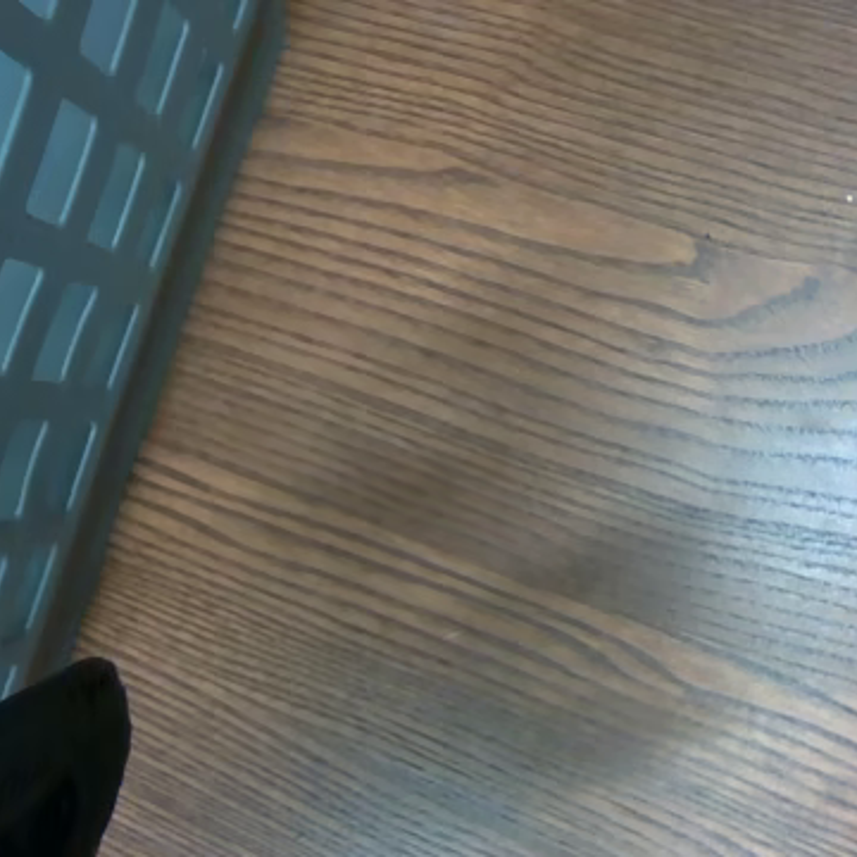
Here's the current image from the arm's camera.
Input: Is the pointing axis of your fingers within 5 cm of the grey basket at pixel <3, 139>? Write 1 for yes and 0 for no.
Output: 0
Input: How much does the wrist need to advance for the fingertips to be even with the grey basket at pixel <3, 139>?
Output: 9.1 cm.
